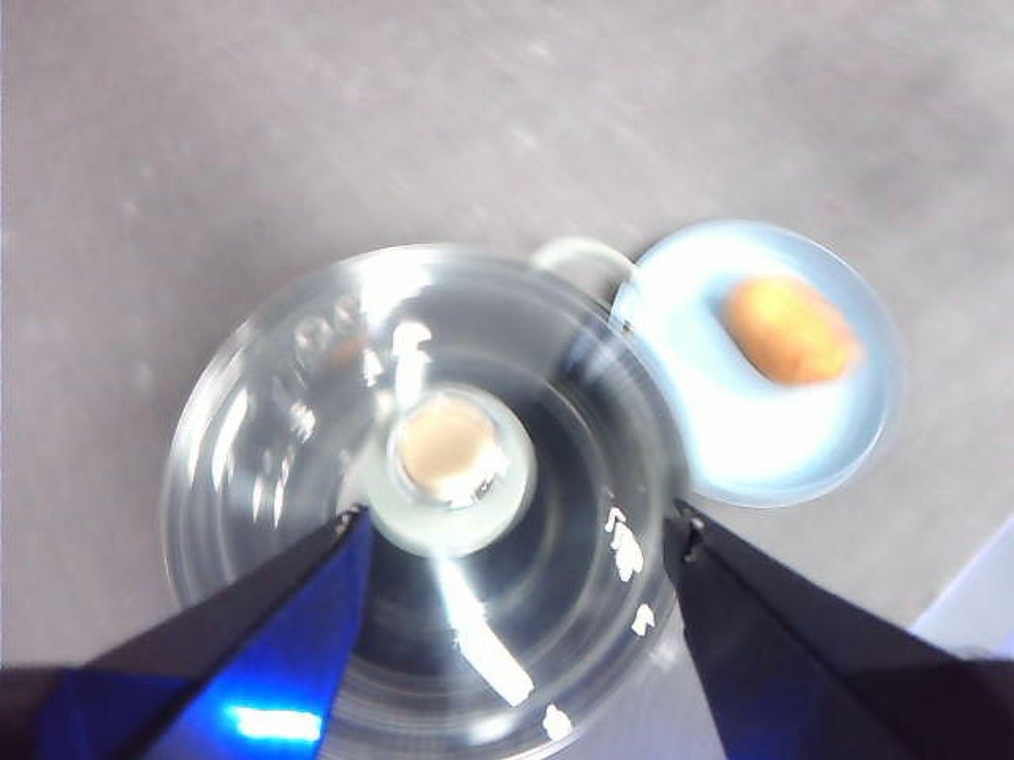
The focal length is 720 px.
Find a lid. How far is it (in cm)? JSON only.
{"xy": [428, 491], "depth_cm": 28.0}
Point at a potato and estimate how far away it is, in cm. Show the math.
Location: (788, 330)
Opposite edges: (740, 283), (836, 379)
Span in pixels = sqrt((836 - 740)**2 + (379 - 283)**2) = 136 px
Physical span ~ 8.9 cm
Depth = focal length * physical span / span in pixels = 720 * 8.9 / 136 = 47.1 cm
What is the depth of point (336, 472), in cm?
42.4
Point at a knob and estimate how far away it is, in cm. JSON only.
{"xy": [444, 450], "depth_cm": 28.1}
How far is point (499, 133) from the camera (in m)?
0.571
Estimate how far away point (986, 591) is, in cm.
48.1
